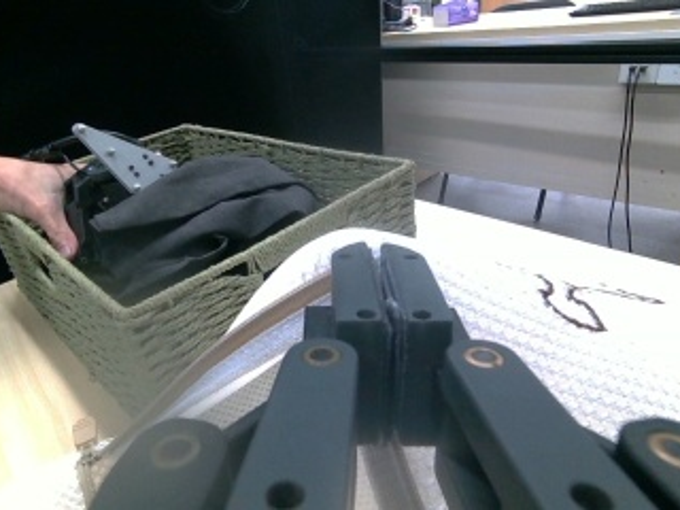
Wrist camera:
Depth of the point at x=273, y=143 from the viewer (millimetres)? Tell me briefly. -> Relative to the camera, the point at x=273, y=143 sits at a depth of 500 millimetres.
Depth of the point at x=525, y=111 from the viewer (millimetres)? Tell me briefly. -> Relative to the camera, the point at x=525, y=111 sits at a depth of 1462 millimetres.
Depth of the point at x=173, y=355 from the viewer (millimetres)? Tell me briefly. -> Relative to the camera, the point at x=173, y=355 sits at a depth of 268 millimetres.
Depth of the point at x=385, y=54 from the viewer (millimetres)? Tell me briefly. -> Relative to the camera, the point at x=385, y=54 sits at a depth of 1296 millimetres.
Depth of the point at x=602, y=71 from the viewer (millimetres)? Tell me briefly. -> Relative to the camera, the point at x=602, y=71 sits at a depth of 1266 millimetres.
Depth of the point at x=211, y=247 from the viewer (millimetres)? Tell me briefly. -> Relative to the camera, the point at x=211, y=247 sits at a depth of 365 millimetres.
